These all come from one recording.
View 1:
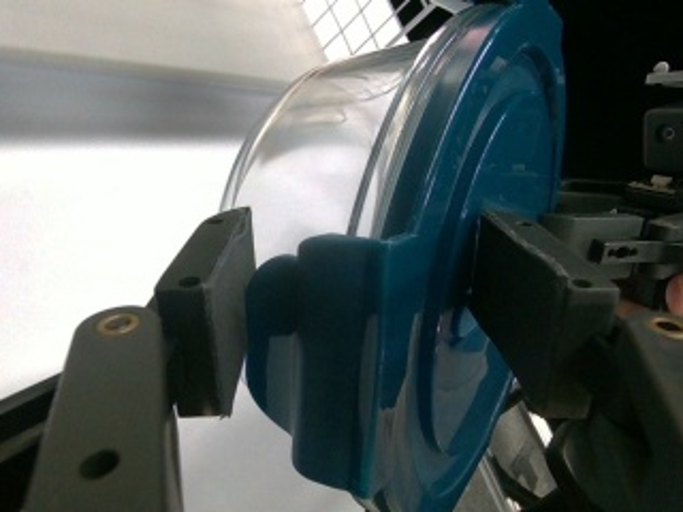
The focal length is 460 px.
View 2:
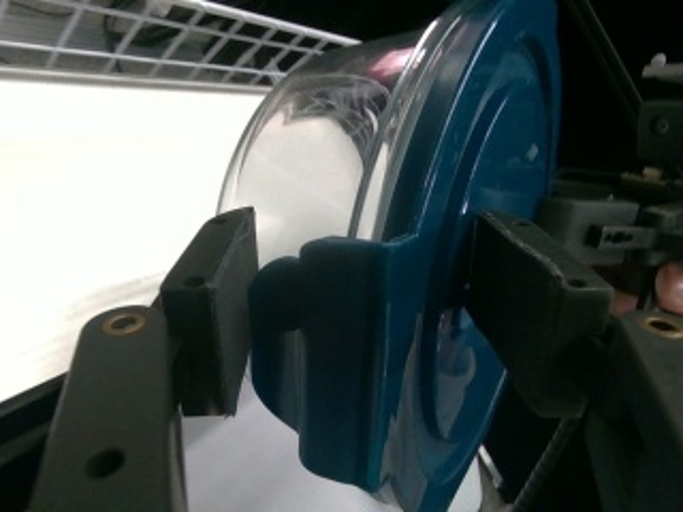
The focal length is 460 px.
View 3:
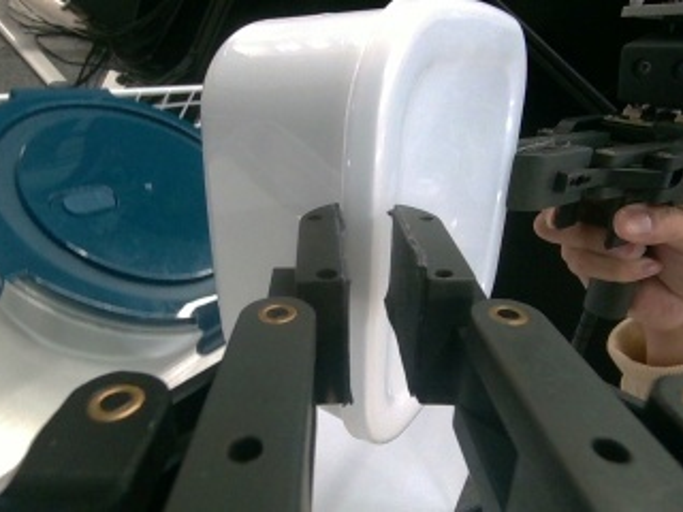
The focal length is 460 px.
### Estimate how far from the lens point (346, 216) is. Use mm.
122 mm

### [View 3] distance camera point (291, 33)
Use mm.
142 mm

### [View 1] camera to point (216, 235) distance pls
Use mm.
98 mm

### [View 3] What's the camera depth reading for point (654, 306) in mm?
270 mm

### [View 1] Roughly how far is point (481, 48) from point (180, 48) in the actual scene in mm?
260 mm

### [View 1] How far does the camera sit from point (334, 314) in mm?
89 mm

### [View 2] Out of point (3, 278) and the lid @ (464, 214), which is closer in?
the lid @ (464, 214)

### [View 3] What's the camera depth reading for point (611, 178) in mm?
200 mm

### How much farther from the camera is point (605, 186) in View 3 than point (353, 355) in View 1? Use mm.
112 mm

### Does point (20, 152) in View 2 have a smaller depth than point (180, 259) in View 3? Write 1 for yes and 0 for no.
1

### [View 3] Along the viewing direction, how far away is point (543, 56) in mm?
1083 mm

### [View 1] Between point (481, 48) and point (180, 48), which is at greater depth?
point (180, 48)

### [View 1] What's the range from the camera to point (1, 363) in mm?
183 mm

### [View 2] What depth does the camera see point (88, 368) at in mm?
64 mm

